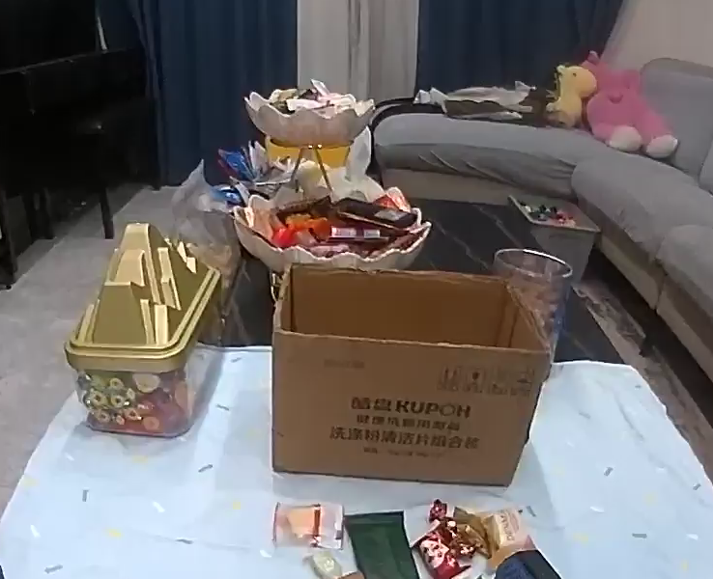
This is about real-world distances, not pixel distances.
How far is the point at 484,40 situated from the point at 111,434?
2.747 meters

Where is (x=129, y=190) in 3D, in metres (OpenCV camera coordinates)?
(-1.091, -0.514, 2.756)

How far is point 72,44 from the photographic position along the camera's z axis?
2.435 meters

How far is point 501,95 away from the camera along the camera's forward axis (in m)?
2.493

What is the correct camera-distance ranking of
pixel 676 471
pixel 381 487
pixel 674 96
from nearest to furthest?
pixel 381 487, pixel 676 471, pixel 674 96

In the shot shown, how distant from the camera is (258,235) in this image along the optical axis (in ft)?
2.527

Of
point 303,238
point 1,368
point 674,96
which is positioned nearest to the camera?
point 303,238

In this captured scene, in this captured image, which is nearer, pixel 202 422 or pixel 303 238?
pixel 202 422

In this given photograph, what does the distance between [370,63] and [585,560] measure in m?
2.682

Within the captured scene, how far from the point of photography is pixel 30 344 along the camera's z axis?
4.805 ft

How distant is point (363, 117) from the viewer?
854 mm

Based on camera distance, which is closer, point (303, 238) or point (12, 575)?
point (12, 575)

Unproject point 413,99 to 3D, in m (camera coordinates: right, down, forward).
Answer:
(0.274, -0.856, 2.588)

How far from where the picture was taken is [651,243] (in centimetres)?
153.7

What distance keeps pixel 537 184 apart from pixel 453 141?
13.86 inches

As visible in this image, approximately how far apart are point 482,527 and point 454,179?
6.040ft

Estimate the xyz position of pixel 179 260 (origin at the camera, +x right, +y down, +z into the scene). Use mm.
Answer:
(-185, -34, 608)

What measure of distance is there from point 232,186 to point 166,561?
2.494 ft

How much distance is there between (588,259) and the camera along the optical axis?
2.109 m

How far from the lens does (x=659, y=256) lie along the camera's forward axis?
1481 millimetres

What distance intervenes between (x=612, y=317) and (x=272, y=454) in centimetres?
159.3

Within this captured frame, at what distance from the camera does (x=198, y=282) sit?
640 mm
